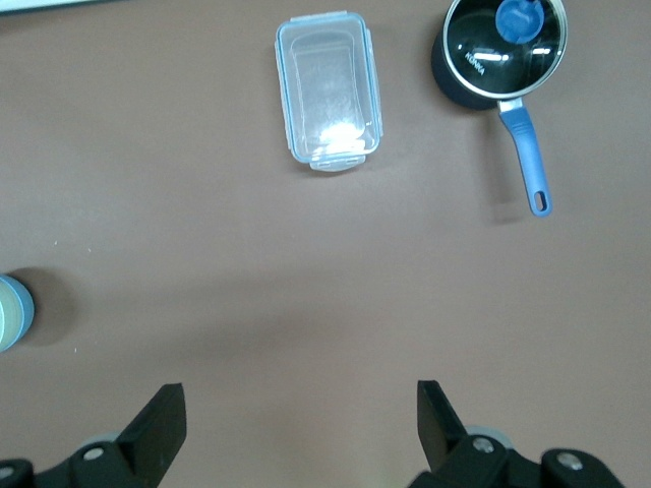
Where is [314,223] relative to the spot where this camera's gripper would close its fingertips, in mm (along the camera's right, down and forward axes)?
(-11, -97, 490)

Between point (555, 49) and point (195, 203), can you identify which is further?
point (195, 203)

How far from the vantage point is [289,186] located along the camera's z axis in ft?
2.128

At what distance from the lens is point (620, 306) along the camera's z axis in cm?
65.3

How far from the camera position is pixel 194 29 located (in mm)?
628

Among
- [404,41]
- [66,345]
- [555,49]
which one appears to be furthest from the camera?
[66,345]

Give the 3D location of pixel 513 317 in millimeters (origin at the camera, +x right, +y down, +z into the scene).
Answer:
(311, 121, 658)

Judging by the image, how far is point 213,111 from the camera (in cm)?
63.9

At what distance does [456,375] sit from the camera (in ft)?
2.193

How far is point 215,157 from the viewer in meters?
0.645

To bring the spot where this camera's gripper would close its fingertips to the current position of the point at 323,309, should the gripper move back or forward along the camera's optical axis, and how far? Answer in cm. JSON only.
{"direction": "forward", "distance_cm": 50.0}

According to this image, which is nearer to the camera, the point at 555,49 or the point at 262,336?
the point at 555,49

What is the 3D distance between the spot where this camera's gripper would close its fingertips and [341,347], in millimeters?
518

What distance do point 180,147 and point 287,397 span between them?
17.98 inches

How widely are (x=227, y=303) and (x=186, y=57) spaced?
0.409 meters

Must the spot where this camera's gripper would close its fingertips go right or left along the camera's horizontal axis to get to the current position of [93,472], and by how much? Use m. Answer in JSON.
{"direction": "left", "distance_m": 0.047}

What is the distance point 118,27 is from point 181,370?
0.576 metres

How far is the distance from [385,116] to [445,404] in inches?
22.65

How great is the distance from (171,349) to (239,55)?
0.503 meters

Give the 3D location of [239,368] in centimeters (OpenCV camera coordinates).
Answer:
(-15.2, 21.1, 67.4)

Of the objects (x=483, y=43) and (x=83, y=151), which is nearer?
(x=483, y=43)

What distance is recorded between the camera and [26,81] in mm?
641

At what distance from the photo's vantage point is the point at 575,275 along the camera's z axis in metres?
0.651

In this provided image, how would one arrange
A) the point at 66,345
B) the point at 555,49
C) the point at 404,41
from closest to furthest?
the point at 555,49 < the point at 404,41 < the point at 66,345

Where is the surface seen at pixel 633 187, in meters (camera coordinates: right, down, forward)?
(0.497, -0.095, 0.635)

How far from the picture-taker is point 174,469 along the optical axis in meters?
0.690

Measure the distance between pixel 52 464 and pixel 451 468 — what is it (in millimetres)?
852
